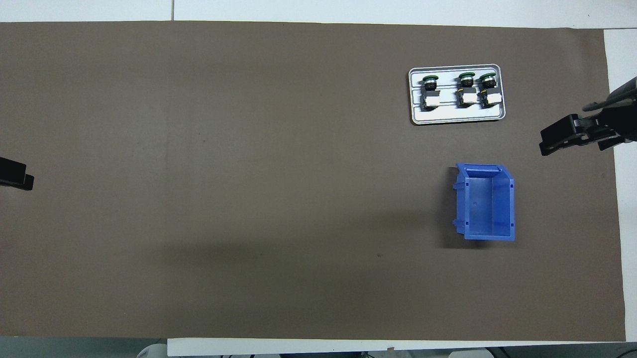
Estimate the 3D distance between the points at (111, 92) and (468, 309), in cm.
104.2
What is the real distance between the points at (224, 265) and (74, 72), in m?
0.631
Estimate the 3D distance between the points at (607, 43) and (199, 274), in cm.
119.6
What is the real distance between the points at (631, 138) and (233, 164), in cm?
73.6
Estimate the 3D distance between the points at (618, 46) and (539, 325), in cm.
74.7
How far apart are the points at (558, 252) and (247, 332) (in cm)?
78.6
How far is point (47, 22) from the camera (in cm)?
89.2
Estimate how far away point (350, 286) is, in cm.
83.1
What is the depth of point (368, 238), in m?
0.841
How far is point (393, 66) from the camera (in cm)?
87.8
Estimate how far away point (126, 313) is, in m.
0.814
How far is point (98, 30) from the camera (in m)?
0.884
